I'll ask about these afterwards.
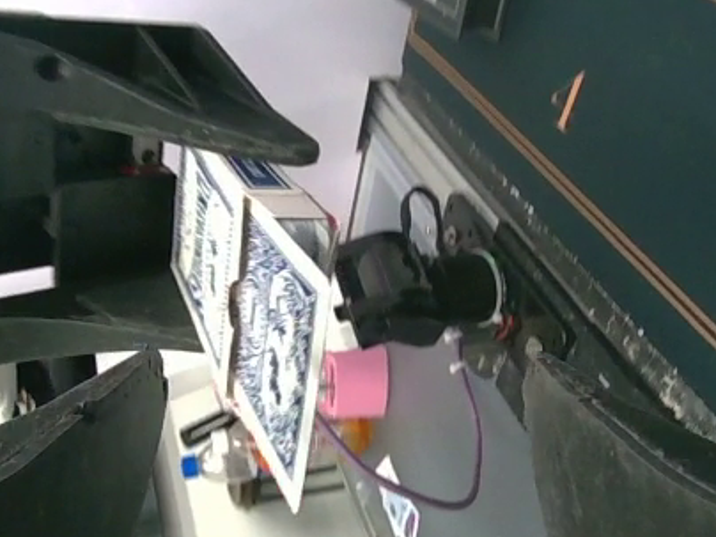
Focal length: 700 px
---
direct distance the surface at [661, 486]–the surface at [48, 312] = 211 mm
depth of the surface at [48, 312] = 237 mm
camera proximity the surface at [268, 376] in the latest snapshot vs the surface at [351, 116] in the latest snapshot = the surface at [268, 376] in the latest snapshot
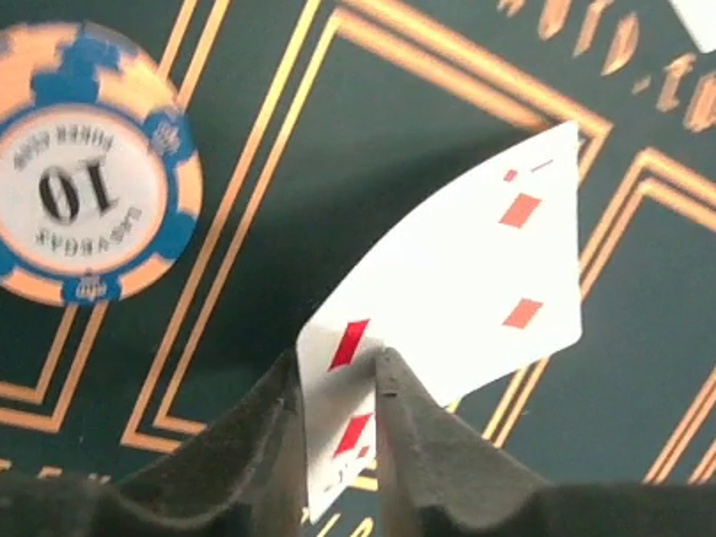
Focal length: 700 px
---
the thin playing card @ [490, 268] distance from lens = 162 mm
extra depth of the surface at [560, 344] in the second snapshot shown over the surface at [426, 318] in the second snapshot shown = 25 mm
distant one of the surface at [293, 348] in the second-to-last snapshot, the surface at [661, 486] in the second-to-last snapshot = the surface at [293, 348] in the second-to-last snapshot
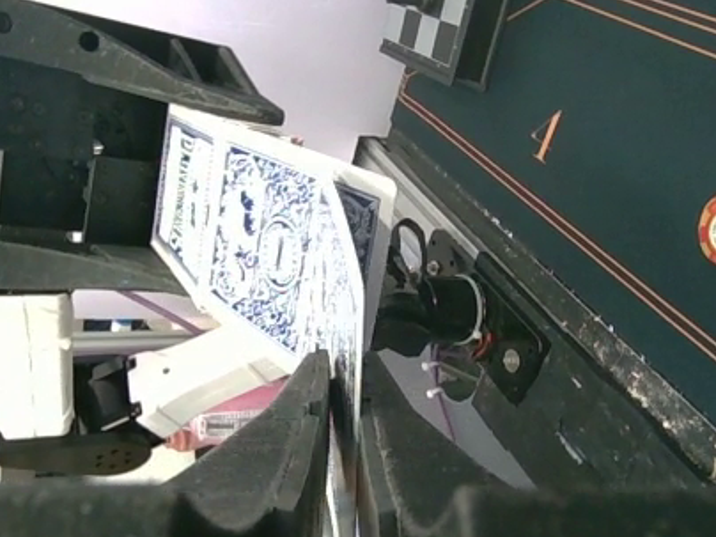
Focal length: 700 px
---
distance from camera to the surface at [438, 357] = 713 mm
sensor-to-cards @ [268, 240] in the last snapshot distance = 206 mm
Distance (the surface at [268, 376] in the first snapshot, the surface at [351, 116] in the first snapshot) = 671 mm
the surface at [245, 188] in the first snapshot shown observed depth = 184 mm
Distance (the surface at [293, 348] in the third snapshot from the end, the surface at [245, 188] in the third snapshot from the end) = 47 mm
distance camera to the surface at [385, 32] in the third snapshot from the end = 751 mm
